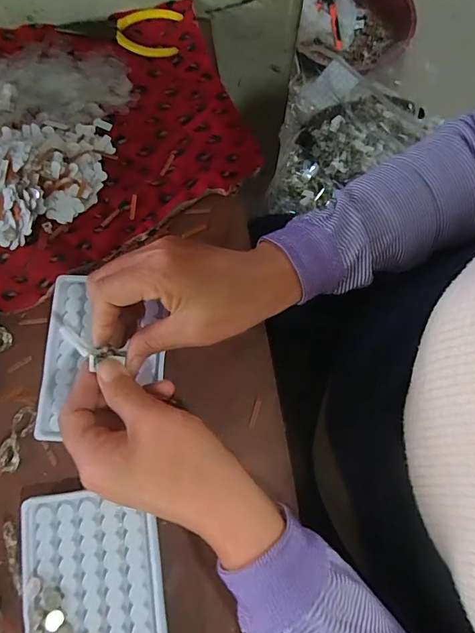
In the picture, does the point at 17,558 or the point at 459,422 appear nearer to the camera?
the point at 459,422

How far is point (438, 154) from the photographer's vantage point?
1.077ft

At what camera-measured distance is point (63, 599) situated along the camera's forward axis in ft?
0.99

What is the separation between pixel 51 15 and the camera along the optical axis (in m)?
0.39

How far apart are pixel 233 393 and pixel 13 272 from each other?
21.2 cm

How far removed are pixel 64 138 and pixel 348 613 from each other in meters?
0.40

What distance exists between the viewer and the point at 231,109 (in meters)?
0.38

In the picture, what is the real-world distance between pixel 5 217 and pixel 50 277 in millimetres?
68

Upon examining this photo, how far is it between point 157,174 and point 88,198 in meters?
0.06

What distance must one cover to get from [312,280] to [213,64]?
250 millimetres

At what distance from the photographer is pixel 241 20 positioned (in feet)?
1.42

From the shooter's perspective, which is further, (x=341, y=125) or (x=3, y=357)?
(x=341, y=125)

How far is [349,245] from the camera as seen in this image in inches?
11.89

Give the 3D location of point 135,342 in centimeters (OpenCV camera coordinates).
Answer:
(-7.1, 1.8, 29.4)

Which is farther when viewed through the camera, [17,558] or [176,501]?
[17,558]

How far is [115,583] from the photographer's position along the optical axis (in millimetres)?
306

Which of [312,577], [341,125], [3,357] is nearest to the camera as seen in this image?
[312,577]

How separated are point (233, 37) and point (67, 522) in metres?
0.49

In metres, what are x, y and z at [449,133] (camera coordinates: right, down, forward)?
(0.170, -0.148, 0.335)

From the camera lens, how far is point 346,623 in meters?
0.23

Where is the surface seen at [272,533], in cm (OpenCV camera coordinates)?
(1.8, 11.5, 23.3)

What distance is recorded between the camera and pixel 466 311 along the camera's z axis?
0.25 metres

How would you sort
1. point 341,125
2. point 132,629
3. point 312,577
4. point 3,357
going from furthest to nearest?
point 341,125 > point 3,357 > point 132,629 > point 312,577
